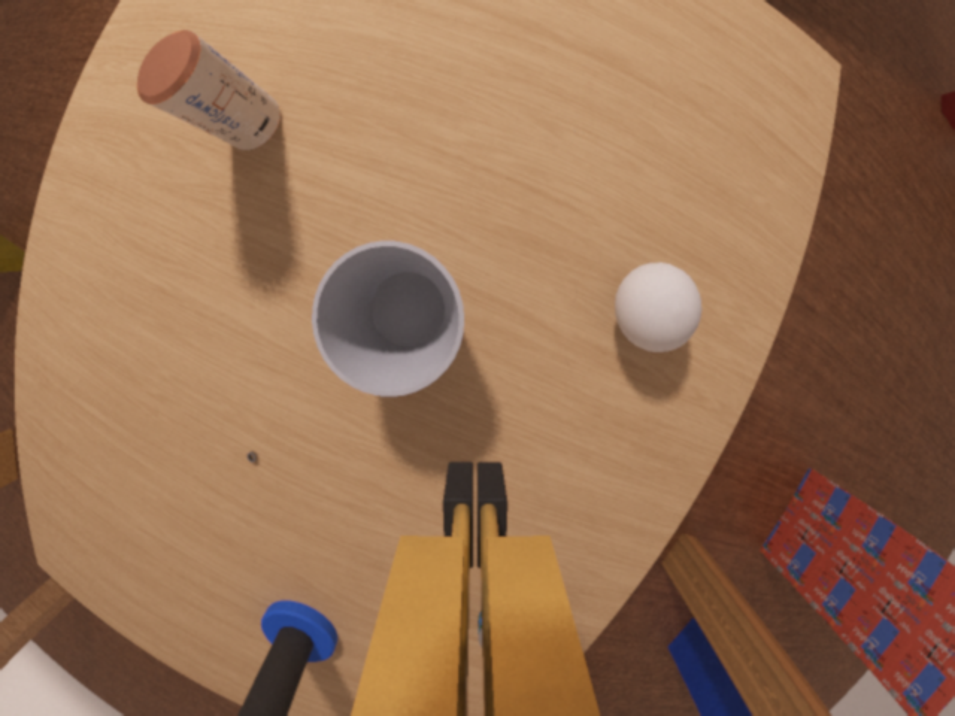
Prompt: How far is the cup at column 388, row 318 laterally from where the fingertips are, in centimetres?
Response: 6.7 centimetres left, approximately.

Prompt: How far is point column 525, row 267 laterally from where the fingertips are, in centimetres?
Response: 3.9 centimetres right, approximately.

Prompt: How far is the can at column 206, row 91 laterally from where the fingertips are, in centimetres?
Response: 17.0 centimetres left, approximately.

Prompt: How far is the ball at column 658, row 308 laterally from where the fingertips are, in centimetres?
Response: 12.3 centimetres right, approximately.

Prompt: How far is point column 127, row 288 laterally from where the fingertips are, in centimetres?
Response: 34.7 centimetres left, approximately.

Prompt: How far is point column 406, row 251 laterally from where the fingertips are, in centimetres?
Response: 4.0 centimetres left, approximately.

